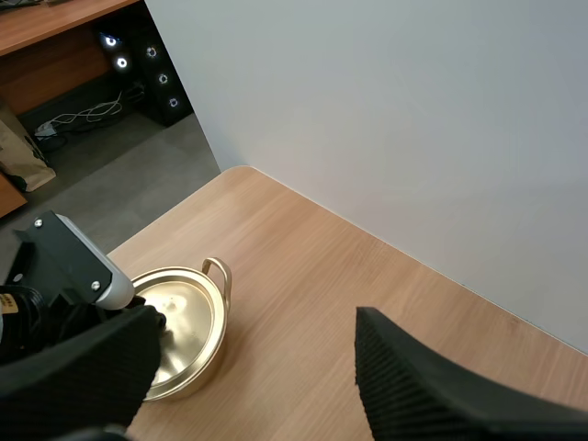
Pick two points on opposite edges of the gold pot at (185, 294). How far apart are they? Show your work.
Real size ≈ 15.3 cm
Edges: (181, 267), (193, 391)
Size in the image = sqrt((193 - 181)^2 + (391 - 267)^2) = 125 px
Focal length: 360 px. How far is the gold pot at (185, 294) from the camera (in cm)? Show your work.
Depth = focal length * real size / size in the image = 360 * 15.3 / 125 = 44.1 cm
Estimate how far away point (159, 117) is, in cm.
243.5
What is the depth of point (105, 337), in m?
0.086
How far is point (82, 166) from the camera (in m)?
2.261
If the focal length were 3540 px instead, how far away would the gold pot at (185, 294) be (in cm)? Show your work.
Depth = focal length * real size / size in the image = 3540 * 15.3 / 125 = 433.3 cm
